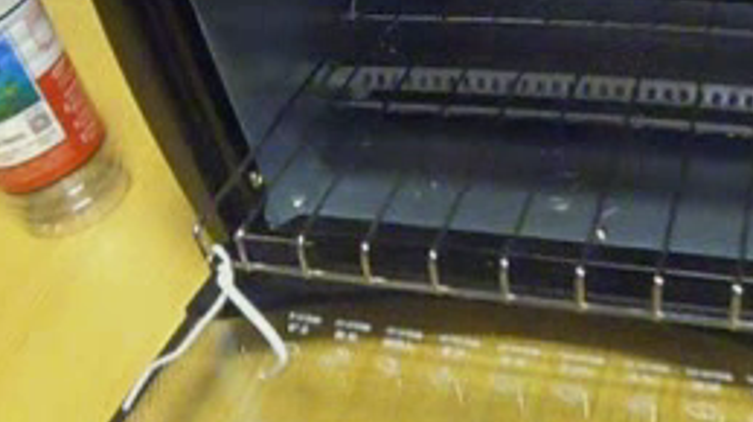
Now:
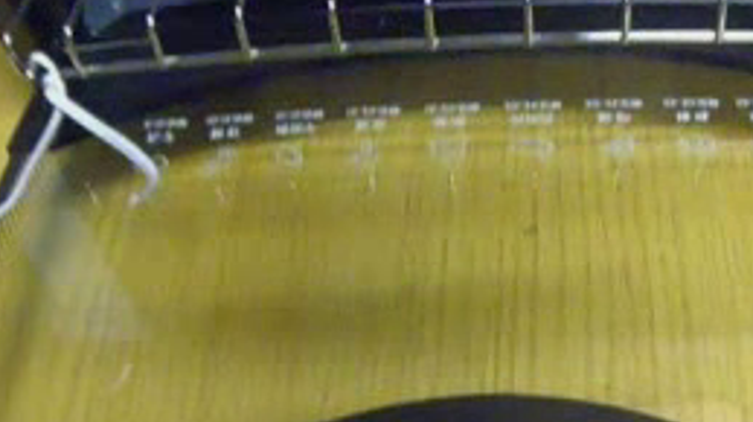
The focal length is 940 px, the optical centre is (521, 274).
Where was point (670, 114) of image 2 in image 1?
[690, 381]
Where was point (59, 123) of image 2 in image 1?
[224, 301]
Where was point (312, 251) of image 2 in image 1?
out of view
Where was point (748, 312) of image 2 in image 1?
out of view
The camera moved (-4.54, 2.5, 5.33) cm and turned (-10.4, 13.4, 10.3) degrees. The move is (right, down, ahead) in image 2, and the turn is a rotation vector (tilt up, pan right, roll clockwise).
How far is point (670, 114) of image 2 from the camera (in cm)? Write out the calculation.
Match in image 1: (690, 381)
Lens distortion: too large to triangulate
Estimated depth: about 23.8 cm
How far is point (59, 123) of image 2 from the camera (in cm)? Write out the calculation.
Match in image 1: (224, 301)
Lens distortion: too large to triangulate
Estimated depth: about 23.3 cm
